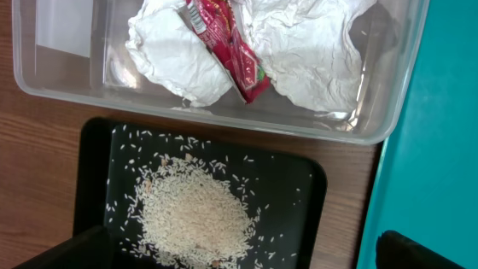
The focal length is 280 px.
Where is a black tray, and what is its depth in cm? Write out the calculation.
Pixel: (285, 172)
Endpoints: (77, 196), (313, 242)
Span in pixels = sqrt((313 - 77)^2 + (242 - 196)^2) = 240 px
Actual span: about 27.5 cm
Distance from the camera = focal length * actual span / span in pixels = 280 * 27.5 / 240 = 32.1 cm
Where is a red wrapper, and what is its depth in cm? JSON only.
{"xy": [212, 14], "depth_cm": 26.9}
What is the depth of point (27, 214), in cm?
38.9
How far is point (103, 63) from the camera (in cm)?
33.0
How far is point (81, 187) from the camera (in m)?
0.321
